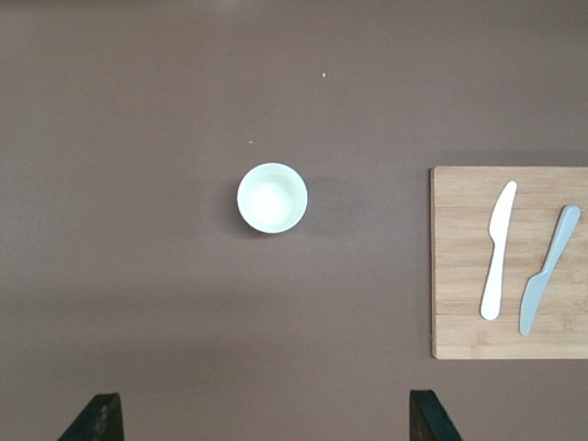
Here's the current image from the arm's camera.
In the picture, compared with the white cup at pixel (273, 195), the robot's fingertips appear lower.
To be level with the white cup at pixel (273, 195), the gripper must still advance 40 centimetres.
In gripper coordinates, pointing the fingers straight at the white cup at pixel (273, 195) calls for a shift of 1 centimetre to the left and 4 centimetres up.
